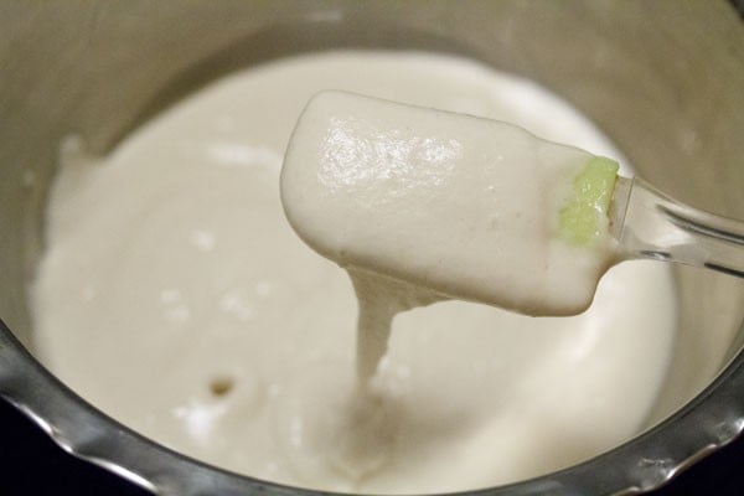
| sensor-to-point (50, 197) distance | 48.4 cm |
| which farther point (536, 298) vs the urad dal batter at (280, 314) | the urad dal batter at (280, 314) |
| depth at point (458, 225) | 33.6 cm |
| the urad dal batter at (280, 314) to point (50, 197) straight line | 8.7 cm |
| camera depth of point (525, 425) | 43.3 cm |
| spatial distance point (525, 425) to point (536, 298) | 10.4 cm |
